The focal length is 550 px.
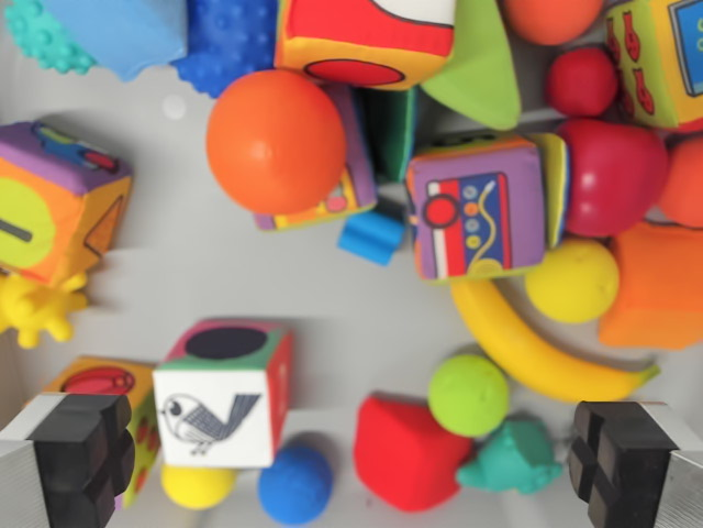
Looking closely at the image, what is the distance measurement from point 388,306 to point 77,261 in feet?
0.745

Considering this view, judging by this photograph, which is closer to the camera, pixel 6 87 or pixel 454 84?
pixel 454 84

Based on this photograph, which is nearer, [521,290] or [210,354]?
[210,354]

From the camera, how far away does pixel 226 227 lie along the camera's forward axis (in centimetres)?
43.0

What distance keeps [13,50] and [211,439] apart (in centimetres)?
30.9

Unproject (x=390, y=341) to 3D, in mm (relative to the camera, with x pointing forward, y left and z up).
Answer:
(455, -25, -62)

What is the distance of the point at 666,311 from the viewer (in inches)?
15.68

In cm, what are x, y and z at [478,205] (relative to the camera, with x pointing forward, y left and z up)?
(34.0, -7.2, 3.7)

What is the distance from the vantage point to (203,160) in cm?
41.5

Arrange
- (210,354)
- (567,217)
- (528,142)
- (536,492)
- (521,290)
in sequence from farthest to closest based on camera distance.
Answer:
(536,492) → (521,290) → (210,354) → (567,217) → (528,142)

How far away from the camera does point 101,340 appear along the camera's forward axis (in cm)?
46.3

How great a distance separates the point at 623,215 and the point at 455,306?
0.464 feet

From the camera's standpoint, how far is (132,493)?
0.422 m

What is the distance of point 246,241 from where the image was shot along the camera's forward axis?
433 mm

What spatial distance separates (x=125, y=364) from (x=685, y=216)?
1.449 ft

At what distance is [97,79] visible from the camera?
0.401 m

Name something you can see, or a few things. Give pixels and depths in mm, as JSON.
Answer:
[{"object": "teal toy", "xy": [511, 458], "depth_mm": 429}, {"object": "banana", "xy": [527, 349], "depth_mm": 417}, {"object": "green ball", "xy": [469, 394], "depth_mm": 410}, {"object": "red block", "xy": [409, 453], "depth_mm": 432}, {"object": "blue ball", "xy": [294, 482], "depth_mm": 442}, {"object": "bin", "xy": [209, 264], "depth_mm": 440}]

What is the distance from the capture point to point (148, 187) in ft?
1.387
